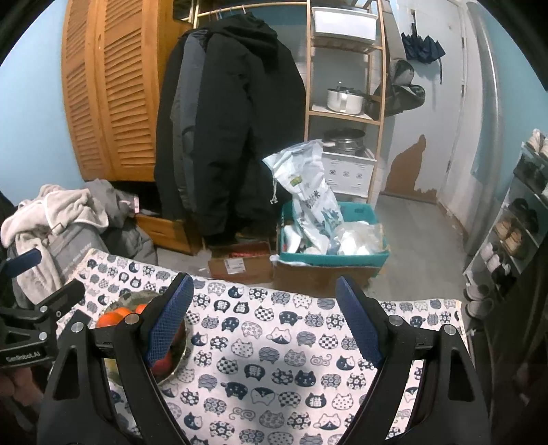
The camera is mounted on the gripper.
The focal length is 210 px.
Ranking point <177, 246> and point <288, 180> by depth, the farther comes out as point <177, 246>.
The offset in depth of point <172, 168> relative to point <218, 117> is 4.6 inches.
Point <391, 78> appears at a camera distance of 22.1 inches.
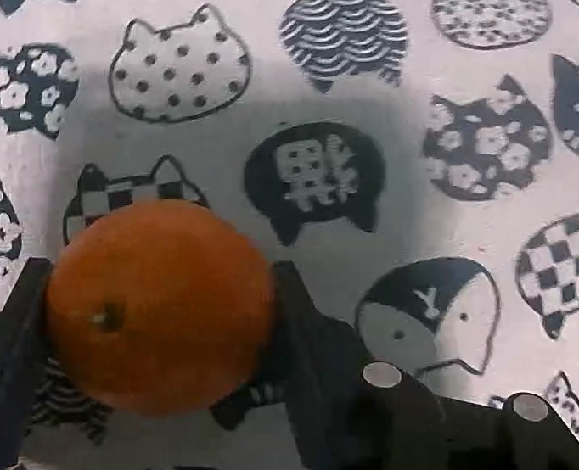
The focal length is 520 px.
The offset in depth of point <307, 263> relative to point <92, 380> is 1.8 inches.
Point <547, 271> appears at a camera distance of 5.7 inches.
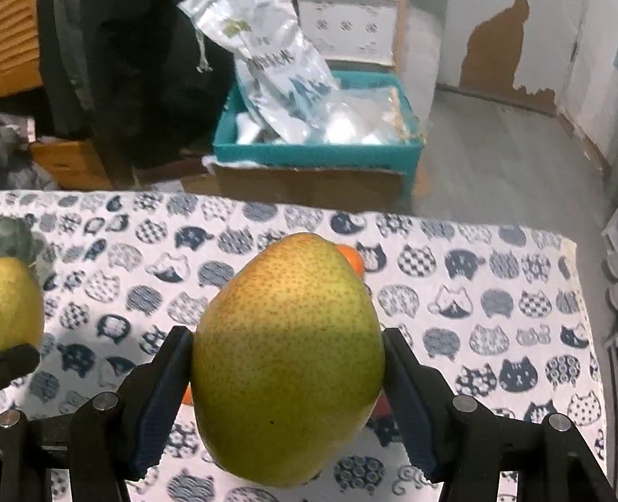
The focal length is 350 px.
The offset in depth of point <185, 116> relative to point <538, 355> is 16.2 inches.
Point <140, 71> appears at a camera distance of 22.5 inches.
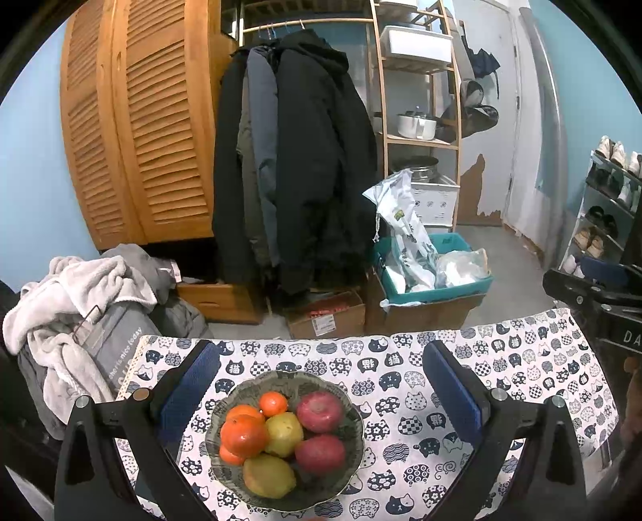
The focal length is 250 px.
The offset in depth of point <263, 172> relative to point <285, 441> is 10.7 inches.
Point <154, 238> appears at a camera distance of 29.8 inches.
